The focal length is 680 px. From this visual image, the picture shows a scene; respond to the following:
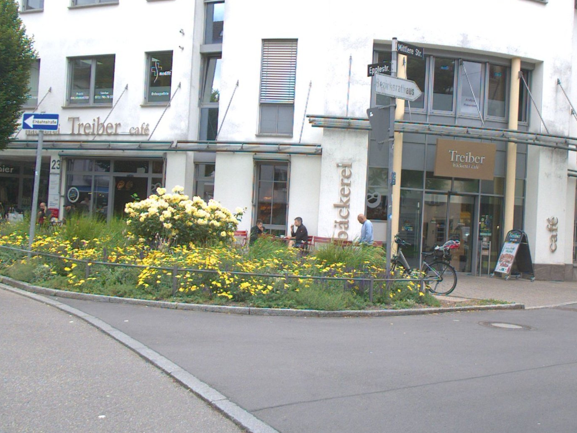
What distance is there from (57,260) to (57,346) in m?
4.90

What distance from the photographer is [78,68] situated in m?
24.9

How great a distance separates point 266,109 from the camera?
19.9 meters

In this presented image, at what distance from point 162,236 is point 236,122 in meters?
8.25

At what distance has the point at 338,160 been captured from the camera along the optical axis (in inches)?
748

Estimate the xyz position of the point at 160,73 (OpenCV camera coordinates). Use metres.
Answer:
(-4.05, -4.30, 21.46)

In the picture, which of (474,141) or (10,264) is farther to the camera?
(474,141)

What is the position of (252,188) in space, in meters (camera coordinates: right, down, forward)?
(-1.05, -0.79, 19.86)

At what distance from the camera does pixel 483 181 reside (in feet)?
65.4

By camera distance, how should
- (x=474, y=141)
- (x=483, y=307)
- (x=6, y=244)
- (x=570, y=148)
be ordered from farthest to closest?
1. (x=570, y=148)
2. (x=474, y=141)
3. (x=6, y=244)
4. (x=483, y=307)

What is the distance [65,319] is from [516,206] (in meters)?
16.1

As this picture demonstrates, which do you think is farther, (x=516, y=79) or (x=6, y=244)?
(x=516, y=79)

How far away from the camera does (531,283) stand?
17.9m

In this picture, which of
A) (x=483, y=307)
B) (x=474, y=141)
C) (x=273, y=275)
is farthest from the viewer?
(x=474, y=141)

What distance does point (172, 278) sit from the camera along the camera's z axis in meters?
10.0

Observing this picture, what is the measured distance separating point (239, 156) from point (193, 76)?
9.73ft

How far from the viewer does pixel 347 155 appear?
62.2 ft

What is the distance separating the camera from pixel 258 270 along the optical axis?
34.5 ft

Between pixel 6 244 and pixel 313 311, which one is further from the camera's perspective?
pixel 6 244

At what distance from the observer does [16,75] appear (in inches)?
743

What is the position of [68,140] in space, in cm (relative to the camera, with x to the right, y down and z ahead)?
(-671, -220, 2083)

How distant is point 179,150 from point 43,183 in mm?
8938

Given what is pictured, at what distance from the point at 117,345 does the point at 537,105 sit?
1685cm
